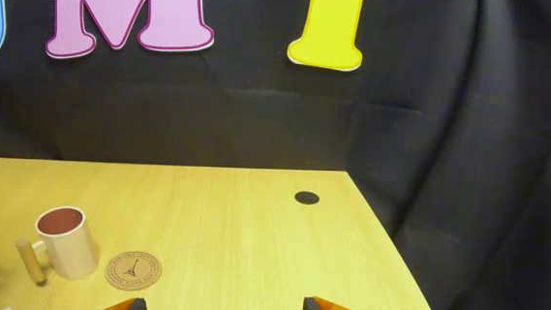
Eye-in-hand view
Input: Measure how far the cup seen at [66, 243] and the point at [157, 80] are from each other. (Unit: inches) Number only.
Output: 16.6
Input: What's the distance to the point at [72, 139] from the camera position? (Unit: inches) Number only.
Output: 25.6
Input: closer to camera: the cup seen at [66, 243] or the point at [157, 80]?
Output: cup seen at [66, 243]
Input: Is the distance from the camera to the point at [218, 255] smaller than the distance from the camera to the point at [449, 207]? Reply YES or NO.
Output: YES
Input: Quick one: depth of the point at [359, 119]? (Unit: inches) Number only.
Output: 28.8
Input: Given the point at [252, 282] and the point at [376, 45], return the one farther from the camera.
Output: point at [376, 45]
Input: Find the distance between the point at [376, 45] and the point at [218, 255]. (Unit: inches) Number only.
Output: 22.6
